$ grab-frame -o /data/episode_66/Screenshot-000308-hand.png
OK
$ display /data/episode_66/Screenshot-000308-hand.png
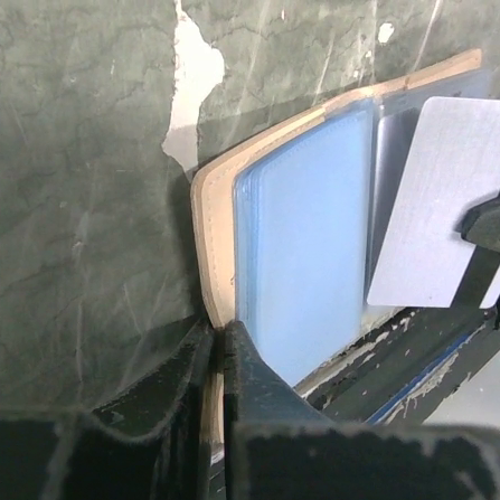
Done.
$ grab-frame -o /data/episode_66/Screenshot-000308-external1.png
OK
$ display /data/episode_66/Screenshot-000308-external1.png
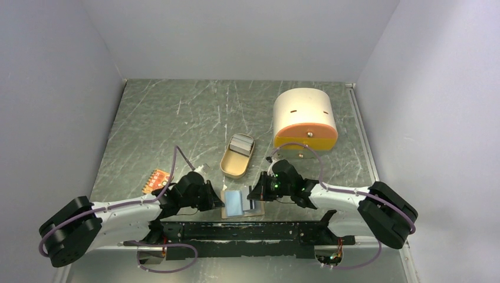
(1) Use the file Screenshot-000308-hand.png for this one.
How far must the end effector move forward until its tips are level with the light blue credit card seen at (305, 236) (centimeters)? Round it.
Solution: Roughly 3 centimeters.
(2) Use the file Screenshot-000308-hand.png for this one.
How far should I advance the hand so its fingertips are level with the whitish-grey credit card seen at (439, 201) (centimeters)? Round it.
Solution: That'd be 5 centimeters.
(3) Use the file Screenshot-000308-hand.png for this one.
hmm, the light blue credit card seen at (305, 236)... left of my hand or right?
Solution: My answer: right.
